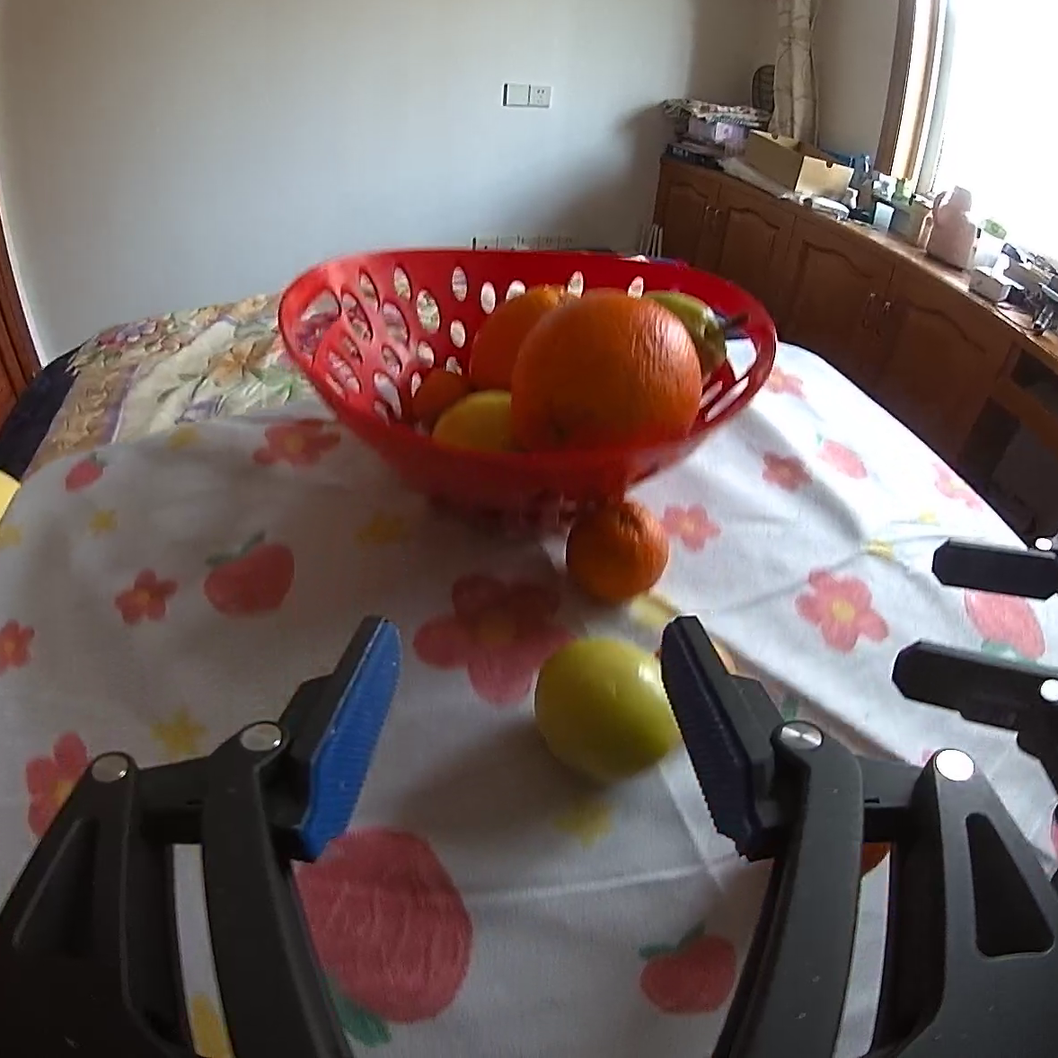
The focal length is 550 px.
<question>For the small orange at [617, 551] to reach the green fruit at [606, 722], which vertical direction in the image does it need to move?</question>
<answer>down</answer>
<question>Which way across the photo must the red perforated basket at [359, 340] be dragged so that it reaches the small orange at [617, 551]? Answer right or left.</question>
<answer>right</answer>
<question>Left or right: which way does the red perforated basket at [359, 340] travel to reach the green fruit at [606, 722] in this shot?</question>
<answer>right</answer>
